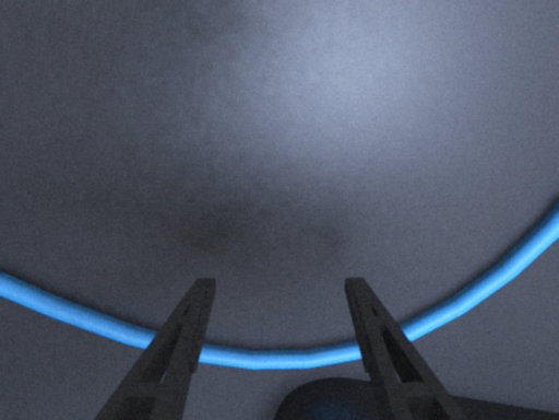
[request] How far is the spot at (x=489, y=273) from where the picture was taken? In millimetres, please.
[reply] 130 mm
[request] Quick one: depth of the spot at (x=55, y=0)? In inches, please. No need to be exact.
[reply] 4 in
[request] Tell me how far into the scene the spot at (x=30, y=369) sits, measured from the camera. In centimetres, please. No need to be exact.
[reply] 15 cm
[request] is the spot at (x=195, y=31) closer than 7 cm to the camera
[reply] Nope
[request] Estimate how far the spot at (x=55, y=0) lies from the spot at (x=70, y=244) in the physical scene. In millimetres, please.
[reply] 73 mm
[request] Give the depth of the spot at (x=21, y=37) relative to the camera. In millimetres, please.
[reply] 94 mm
